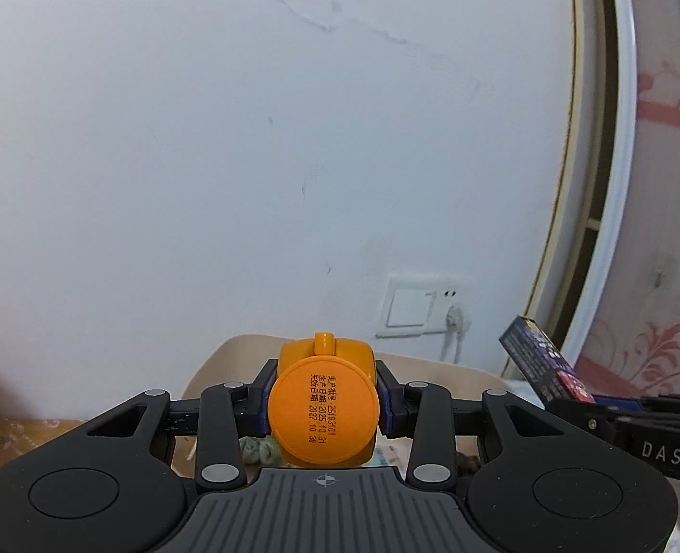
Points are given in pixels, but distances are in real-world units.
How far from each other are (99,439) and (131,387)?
327 millimetres

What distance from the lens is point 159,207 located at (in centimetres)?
29.2

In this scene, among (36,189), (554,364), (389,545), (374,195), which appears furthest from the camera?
(374,195)

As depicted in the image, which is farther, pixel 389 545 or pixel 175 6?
pixel 175 6

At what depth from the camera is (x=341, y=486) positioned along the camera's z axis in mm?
57

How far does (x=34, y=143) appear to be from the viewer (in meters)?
0.209

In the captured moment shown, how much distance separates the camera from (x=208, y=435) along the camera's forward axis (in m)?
0.072

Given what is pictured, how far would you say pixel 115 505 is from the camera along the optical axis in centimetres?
4.4

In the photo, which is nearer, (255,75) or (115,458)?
(115,458)

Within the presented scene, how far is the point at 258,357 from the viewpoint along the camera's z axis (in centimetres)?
34.7

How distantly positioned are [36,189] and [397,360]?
0.388m

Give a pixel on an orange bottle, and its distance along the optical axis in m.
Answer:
(324,413), 0.101 m

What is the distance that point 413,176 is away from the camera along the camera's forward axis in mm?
419

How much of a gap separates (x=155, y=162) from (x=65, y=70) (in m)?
0.128

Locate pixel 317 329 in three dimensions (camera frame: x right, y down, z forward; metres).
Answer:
(-0.026, 0.063, 0.423)

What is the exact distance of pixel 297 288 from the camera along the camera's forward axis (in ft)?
1.285

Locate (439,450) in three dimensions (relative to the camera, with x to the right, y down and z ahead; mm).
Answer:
(21, 37, 68)

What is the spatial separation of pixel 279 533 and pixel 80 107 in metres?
0.333

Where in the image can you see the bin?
[212, 377]
